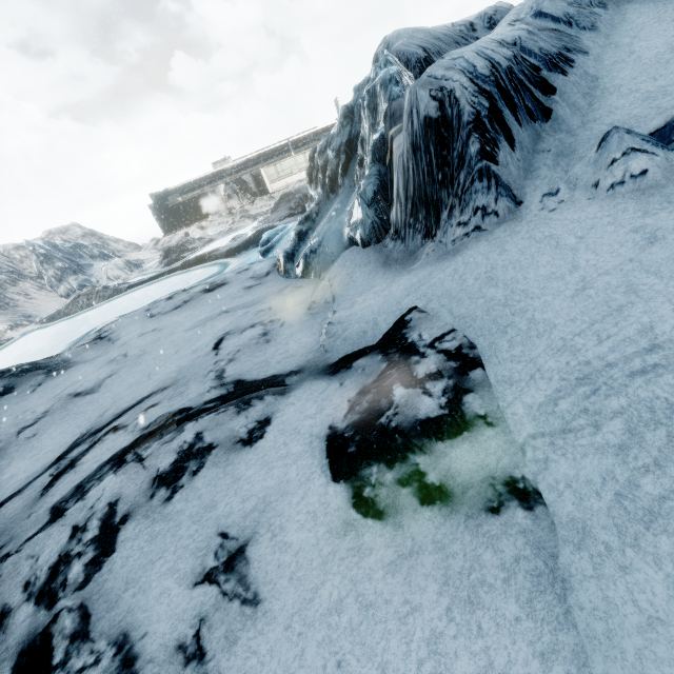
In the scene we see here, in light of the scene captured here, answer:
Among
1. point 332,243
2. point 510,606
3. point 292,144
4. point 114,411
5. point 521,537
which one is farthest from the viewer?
point 292,144

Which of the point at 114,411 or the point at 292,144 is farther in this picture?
the point at 292,144

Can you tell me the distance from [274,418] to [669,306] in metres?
3.86

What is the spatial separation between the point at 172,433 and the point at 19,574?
5.91ft

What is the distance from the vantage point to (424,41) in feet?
30.2

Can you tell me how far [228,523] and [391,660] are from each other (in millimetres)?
1703

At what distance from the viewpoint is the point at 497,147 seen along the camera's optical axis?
15.8 feet

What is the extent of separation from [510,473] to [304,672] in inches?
74.2

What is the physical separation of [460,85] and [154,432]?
667 centimetres

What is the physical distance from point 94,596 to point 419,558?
8.94ft

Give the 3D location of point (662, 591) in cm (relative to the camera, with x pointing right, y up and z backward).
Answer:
(166, -129, -171)

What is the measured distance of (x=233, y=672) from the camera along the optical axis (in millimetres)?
2193

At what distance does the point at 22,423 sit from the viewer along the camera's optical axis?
741 cm

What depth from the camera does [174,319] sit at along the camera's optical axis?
1107 cm

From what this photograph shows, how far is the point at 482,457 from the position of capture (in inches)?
106

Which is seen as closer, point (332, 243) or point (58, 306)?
point (332, 243)

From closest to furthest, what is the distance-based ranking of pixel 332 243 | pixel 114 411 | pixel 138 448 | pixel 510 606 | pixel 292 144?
1. pixel 510 606
2. pixel 138 448
3. pixel 114 411
4. pixel 332 243
5. pixel 292 144

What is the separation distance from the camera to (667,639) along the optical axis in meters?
1.60

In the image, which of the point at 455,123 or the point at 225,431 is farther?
the point at 455,123

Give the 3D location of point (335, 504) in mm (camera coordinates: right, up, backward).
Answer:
(-14, -1439, -2887)

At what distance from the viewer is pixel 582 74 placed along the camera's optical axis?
5.30 m

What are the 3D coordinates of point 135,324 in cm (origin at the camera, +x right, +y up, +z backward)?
(-725, 44, -1212)

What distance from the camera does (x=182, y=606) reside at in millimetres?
2572
